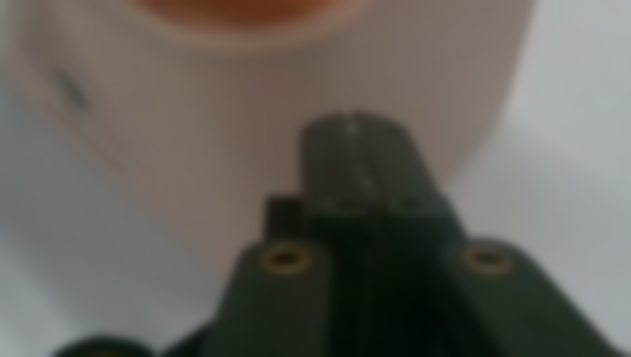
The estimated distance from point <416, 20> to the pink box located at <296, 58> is 4.3 cm.
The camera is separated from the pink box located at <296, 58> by 11.5 cm.
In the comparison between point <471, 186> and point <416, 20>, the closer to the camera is point <416, 20>.
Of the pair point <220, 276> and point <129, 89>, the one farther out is point <220, 276>.
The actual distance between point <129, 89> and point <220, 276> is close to 9.3 cm.
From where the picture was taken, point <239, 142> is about 13.5 cm away.
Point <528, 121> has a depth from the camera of 26.3 cm.
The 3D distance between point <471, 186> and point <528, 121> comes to 4.7 cm.
